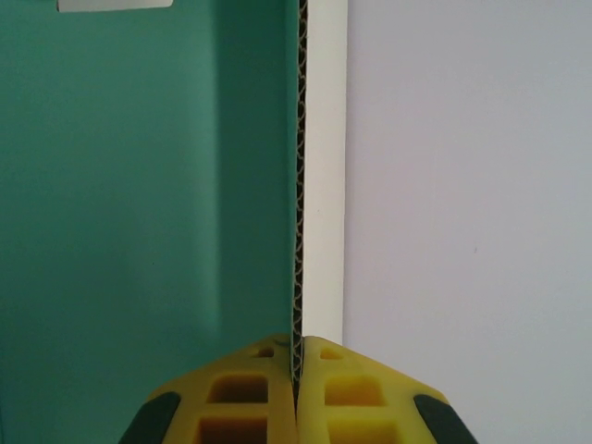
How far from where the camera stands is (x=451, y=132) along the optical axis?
1.461 feet

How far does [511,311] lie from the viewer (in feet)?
1.45

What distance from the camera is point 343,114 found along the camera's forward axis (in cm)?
48.3

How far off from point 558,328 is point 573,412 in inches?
4.05

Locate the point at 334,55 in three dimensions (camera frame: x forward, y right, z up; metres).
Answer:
(0.432, 0.044, 0.199)

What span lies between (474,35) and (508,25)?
3.6cm

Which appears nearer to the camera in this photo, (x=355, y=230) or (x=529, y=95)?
(x=529, y=95)

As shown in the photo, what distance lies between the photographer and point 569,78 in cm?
38.9

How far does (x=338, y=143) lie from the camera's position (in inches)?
18.45

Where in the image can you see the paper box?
(139, 185)

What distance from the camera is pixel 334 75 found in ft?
1.43

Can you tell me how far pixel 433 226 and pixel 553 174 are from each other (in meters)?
0.14

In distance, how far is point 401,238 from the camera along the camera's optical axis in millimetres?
491

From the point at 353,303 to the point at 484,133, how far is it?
0.947ft

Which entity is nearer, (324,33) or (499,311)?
(324,33)

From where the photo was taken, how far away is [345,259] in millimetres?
533

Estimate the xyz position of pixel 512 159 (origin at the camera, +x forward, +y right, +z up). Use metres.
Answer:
(0.419, 0.251, 0.072)
